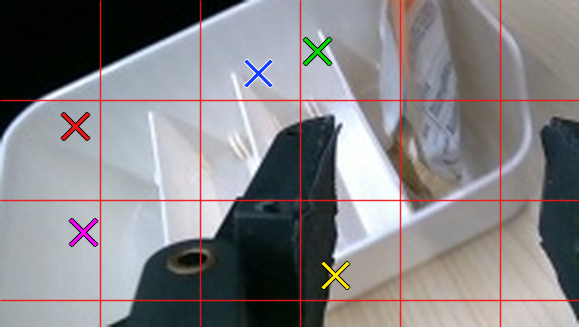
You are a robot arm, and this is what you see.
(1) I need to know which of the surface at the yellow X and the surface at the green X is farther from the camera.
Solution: surface at the green X
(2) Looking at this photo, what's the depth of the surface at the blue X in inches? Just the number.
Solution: 13.2
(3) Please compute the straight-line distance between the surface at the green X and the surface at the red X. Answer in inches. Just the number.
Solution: 5.4
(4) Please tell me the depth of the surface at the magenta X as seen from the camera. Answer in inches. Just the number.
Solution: 13.0
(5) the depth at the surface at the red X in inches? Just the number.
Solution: 13.1
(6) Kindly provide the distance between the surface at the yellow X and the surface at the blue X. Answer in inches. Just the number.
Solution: 5.3
